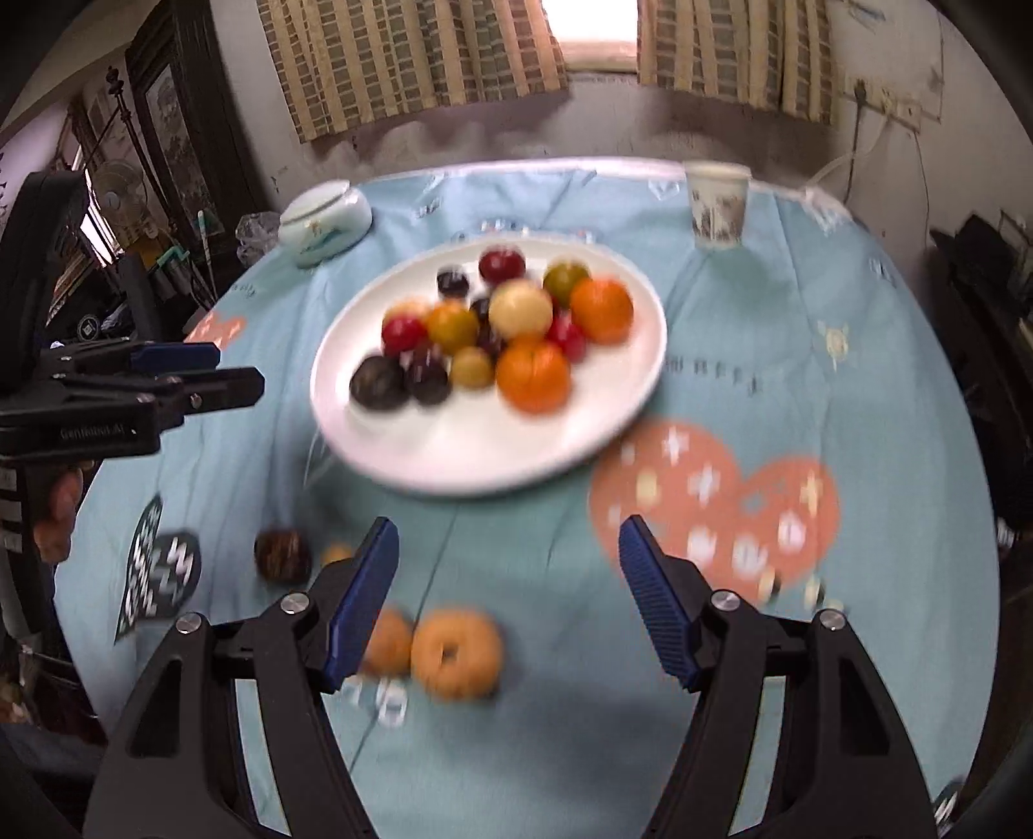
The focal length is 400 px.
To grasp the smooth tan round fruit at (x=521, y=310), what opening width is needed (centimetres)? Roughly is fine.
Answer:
Around 4 centimetres across.
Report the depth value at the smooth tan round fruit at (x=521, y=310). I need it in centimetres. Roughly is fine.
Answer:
Looks like 23 centimetres.
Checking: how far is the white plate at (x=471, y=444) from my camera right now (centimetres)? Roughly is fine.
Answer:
Estimated at 24 centimetres.
